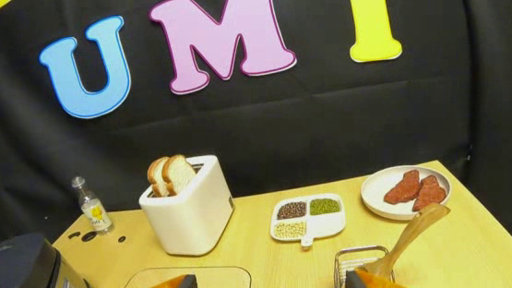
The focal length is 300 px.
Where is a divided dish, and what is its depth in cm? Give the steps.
Position in the image: (306, 218)
Endpoints: (270, 226), (345, 216)
Size in the image = √((345 - 270)² + (226 - 216)²) = 76 px
Physical size ≈ 15.8 cm
Distance = focal length × physical size / size in the image = 300 × 15.8 / 76 = 62.4 cm
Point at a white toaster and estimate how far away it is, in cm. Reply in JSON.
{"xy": [187, 213], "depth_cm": 53.2}
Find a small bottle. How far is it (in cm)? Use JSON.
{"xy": [93, 210], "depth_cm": 67.6}
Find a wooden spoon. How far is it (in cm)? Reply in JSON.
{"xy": [413, 234], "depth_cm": 28.2}
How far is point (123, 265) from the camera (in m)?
0.567
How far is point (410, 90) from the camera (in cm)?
80.9
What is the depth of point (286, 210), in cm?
65.0
